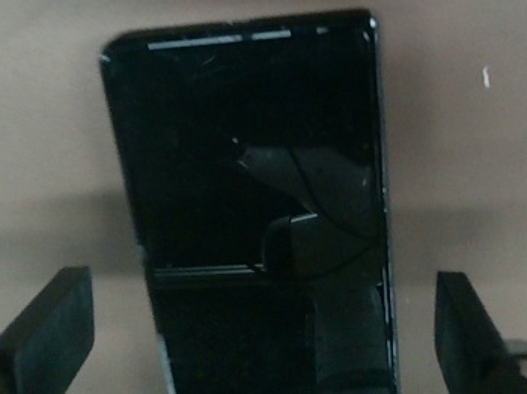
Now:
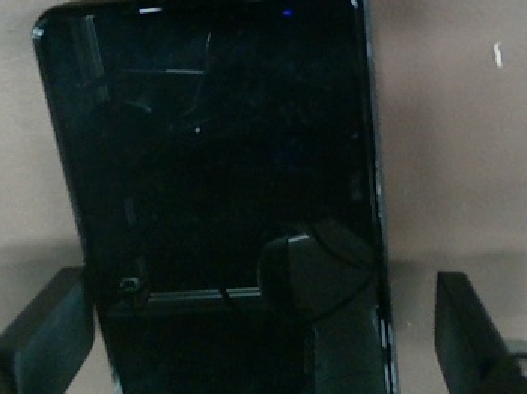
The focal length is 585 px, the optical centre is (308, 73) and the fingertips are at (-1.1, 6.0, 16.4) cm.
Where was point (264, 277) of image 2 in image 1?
[267, 255]
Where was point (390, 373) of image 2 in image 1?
[392, 346]
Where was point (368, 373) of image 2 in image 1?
[369, 346]
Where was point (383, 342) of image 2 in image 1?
[385, 317]
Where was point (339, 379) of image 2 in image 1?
[340, 351]
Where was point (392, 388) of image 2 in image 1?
[393, 360]
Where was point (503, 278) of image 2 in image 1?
[493, 230]
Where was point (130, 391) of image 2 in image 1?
[173, 353]
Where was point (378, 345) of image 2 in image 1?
[380, 320]
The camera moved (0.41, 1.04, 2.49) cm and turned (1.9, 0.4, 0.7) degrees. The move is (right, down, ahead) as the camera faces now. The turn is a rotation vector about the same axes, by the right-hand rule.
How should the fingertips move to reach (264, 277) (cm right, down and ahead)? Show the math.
Same point in image 1: (267, 255)
Lens distortion: too large to triangulate
Depth: about 13.8 cm
Right of the camera = (x - centre x) * depth / focal length = (264 - 308) * 13.8 / 585 = -1.0 cm
Down from the camera = (y - centre y) * depth / focal length = (277 - 73) * 13.8 / 585 = 4.8 cm
From the fingertips = (right, down, depth) - fingertips = (-1.0, 4.8, 13.8) - (-1.1, 6.0, 16.4) = (0.1, -1.2, -2.6) cm
If I closed now, would that point be between the fingertips? maybe
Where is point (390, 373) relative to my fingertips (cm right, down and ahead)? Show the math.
Same point in image 1: (392, 346)
Lens distortion: small
Without the rotation = (392, 346) rotated by (-1.9, -0.4, -0.7) degrees = (393, 369)
Shift in y = 369 - 373 = -4 px, too small to triangulate
Depth: about 14.7 cm
Right of the camera = (x - centre x) * depth / focal length = (390 - 308) * 14.7 / 585 = 2.1 cm
Down from the camera = (y - centre y) * depth / focal length = (373 - 73) * 14.7 / 585 = 7.5 cm
From the fingertips = (right, down, depth) - fingertips = (2.1, 7.5, 14.7) - (-1.1, 6.0, 16.4) = (3.2, 1.5, -1.7) cm
If I closed now, would that point be between the fingertips? maybe
